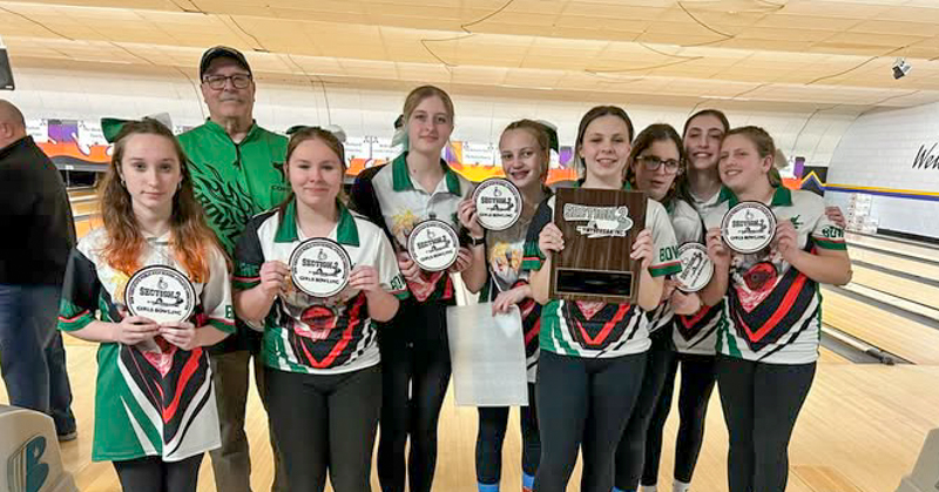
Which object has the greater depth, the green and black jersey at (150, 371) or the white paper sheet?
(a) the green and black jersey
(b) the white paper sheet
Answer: b
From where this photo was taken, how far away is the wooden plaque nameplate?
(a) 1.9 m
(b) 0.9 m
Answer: a
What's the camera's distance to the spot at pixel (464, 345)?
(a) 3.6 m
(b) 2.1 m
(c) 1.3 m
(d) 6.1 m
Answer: b
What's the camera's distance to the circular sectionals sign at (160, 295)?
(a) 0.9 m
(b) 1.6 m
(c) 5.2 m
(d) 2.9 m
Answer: b
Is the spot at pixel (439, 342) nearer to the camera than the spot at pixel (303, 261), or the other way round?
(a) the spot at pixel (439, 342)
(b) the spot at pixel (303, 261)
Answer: b
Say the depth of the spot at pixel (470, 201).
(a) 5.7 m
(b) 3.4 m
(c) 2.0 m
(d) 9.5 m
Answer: c
